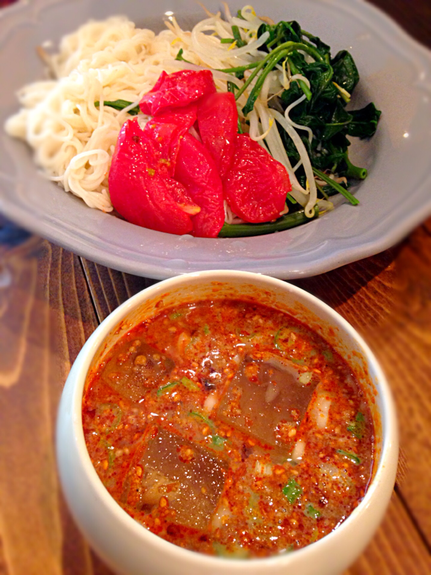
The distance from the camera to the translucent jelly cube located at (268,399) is 16.2 centimeters.
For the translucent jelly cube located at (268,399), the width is 3.1 centimeters.
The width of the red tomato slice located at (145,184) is 3.0 centimeters.
